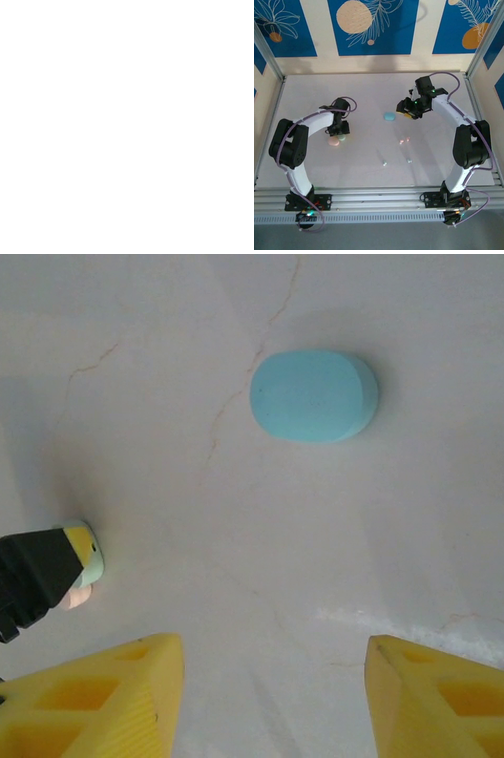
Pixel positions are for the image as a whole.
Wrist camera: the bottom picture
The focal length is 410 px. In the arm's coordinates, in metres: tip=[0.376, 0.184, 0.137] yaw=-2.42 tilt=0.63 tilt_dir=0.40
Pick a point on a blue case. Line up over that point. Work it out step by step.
Blue case: pixel (313, 396)
Spot straight below the gripper: (425, 521)
Gap right in the image ≈ -0.046 m
Gap up in the image ≈ 0.055 m
Image right, in the arm's axes = (cos(yaw), sin(yaw)) = (cos(-2.42), sin(-2.42)) = (-0.751, -0.661)
Image up, in the arm's axes = (-sin(yaw), cos(yaw)) = (0.661, -0.751)
Move = gap right × image right + gap up × image up = -0.046 × (-0.751, -0.661) + 0.055 × (0.661, -0.751) = (0.071, -0.011) m
Target = tip + move = (0.376, 0.184) + (0.071, -0.011) = (0.447, 0.173) m
Distance to move = √(0.071² + (-0.011)²) = 0.072 m
Already lined up (within 0.02 m)? 0.072 ≥ 0.02, so no
